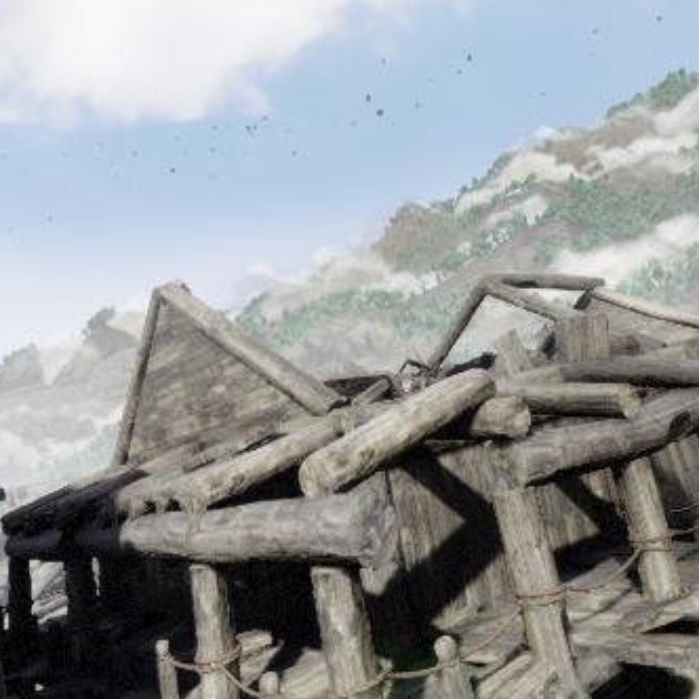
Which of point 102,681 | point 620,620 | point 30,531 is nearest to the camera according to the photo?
point 620,620

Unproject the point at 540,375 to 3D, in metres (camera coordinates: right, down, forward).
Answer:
(3.12, 0.49, 11.05)

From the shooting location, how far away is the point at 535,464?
689 cm

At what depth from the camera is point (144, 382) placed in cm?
1377

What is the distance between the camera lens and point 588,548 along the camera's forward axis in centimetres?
1053

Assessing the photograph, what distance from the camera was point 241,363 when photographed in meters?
10.6

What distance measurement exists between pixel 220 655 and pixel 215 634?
0.22m

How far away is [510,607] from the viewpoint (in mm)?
8755

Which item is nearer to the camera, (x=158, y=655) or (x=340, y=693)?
(x=340, y=693)

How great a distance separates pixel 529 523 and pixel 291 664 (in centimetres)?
406

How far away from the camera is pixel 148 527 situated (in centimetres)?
822

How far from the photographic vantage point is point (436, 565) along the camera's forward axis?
28.4 ft

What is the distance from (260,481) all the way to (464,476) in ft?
10.2

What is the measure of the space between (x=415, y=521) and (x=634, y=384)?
431 cm

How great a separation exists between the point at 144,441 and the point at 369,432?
369 inches

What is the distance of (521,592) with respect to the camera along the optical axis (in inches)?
257

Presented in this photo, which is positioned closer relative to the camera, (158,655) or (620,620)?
(620,620)

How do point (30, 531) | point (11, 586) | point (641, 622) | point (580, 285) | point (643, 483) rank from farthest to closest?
point (580, 285)
point (11, 586)
point (30, 531)
point (643, 483)
point (641, 622)

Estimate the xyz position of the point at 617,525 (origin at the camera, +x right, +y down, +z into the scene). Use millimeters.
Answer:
(4511, 3008, 11162)

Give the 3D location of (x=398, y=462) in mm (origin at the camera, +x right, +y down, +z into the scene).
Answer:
(648, 1514, 8707)

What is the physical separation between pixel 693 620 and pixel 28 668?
34.9 feet

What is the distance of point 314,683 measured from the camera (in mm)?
7390

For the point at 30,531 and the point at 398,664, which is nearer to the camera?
the point at 398,664
